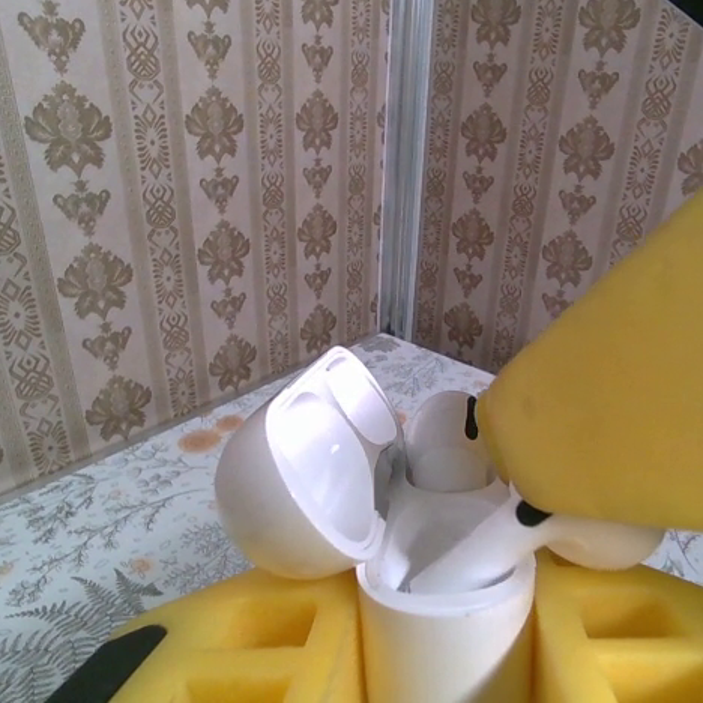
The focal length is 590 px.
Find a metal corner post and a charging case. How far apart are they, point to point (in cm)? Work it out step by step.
Metal corner post: at (404, 146), depth ≈ 80.7 cm
Charging case: at (445, 622), depth ≈ 5.9 cm
Difference in the image plane ≈ 30.3 cm
Depth difference = 80.7 − 5.9 = 74.8 cm
Straight-line distance = √(difference in the image plane² + depth difference²) = √(30.3² + 74.8²) = 80.7 cm
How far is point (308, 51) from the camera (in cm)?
65.9
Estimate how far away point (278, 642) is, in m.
0.067
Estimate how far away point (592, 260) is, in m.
0.720
